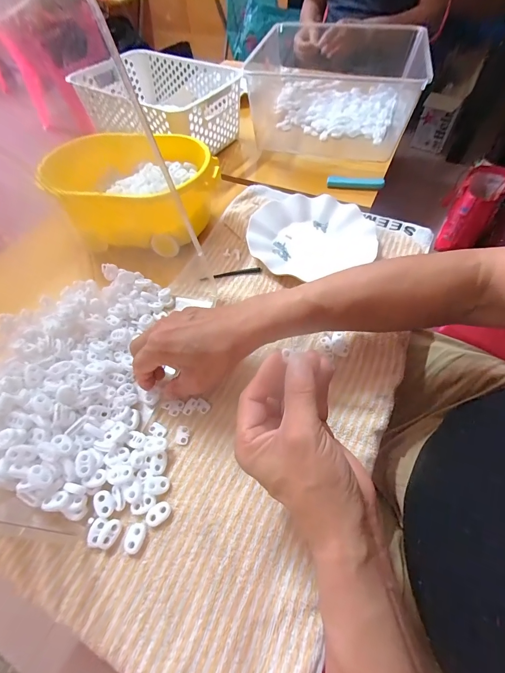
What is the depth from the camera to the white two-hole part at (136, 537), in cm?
27.1
